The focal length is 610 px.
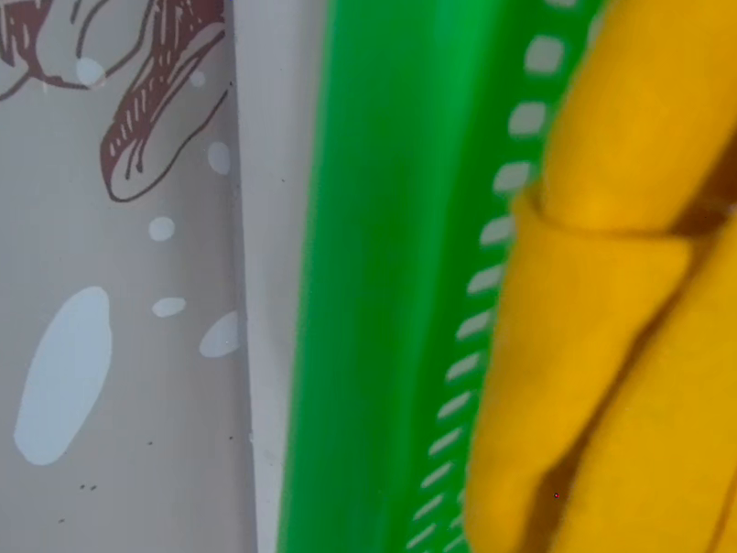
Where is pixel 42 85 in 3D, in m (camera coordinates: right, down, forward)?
(-0.084, -0.047, 0.213)

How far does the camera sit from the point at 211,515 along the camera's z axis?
1.025 feet

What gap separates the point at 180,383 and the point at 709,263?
0.249 metres

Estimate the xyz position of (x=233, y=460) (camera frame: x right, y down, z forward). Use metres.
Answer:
(-0.058, 0.081, 0.309)

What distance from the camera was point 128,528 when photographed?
0.281m

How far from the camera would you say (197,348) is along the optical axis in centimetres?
27.4

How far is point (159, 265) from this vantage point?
252 mm

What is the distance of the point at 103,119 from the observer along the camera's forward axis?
22.5 cm

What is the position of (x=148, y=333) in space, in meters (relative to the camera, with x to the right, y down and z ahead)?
(-0.074, 0.022, 0.258)

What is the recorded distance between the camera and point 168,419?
0.277 metres

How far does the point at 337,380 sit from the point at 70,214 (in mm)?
150

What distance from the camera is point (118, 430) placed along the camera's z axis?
263mm

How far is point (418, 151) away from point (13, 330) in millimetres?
177

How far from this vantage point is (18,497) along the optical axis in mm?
244

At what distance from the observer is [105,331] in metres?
0.247
